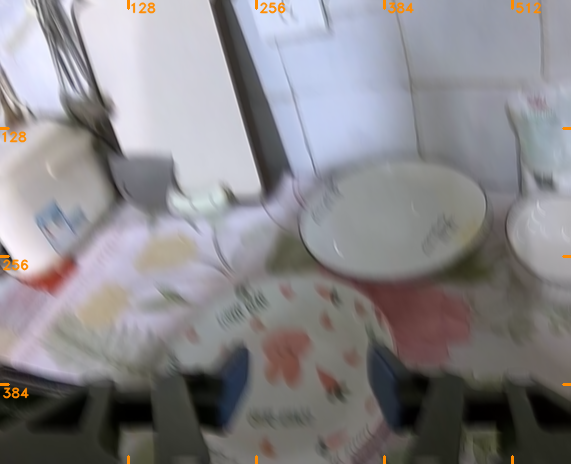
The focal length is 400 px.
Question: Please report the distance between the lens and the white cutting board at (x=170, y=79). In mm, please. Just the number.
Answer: 520

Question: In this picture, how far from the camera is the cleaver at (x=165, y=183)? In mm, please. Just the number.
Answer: 623

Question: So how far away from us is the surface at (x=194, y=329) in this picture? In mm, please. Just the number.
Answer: 366

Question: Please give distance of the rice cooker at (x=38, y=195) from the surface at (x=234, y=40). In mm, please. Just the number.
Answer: 371

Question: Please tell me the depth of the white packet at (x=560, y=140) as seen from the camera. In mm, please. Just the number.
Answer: 344

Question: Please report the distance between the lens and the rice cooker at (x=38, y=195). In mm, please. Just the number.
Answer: 554

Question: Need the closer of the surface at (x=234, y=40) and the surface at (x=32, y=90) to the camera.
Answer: surface at (x=234, y=40)

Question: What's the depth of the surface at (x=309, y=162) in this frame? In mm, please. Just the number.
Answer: 572

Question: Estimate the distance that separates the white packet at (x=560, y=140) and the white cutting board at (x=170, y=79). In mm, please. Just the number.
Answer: 484

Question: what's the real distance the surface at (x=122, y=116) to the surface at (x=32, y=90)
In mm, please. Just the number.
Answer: 328

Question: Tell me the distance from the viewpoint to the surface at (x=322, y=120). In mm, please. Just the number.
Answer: 517

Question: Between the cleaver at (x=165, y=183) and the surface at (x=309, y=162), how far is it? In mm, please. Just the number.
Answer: 229

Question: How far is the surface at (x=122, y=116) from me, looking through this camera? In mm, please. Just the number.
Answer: 604

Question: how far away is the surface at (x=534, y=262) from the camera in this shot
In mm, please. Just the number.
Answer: 324

